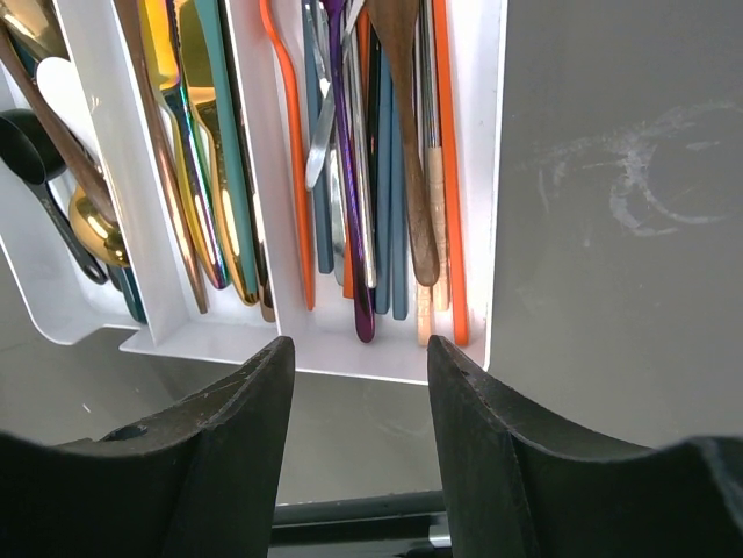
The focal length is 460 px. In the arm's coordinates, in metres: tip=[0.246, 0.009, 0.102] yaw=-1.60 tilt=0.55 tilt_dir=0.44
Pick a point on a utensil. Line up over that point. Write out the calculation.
Utensil: at (392, 18)
Spot straight below the gripper: (407, 262)
Offset right in the picture ≈ -0.008 m
Offset up in the picture ≈ 0.105 m
Picture right, in the arm's axes = (cos(yaw), sin(yaw)) = (cos(-1.60), sin(-1.60)) = (-0.029, -1.000)
Picture up, in the arm's axes = (-sin(yaw), cos(yaw)) = (1.000, -0.029)
Move = offset right · picture right + offset up · picture up = -0.008 · (-0.029, -1.000) + 0.105 · (1.000, -0.029) = (0.105, 0.005) m
New position = tip + move = (0.246, 0.009) + (0.105, 0.005) = (0.351, 0.014) m
Distance to move = √(0.105² + 0.005²) = 0.105 m
Lined up already (within 0.02 m)? 0.105 ≥ 0.02, so no
